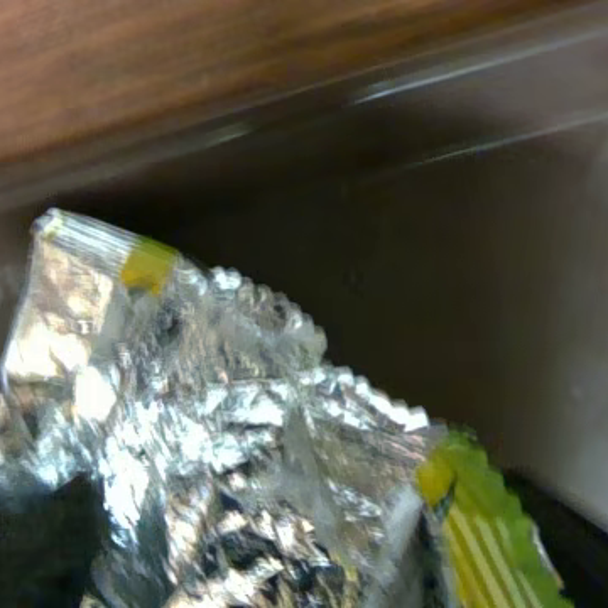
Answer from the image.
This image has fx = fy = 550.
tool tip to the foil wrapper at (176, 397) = 32 mm
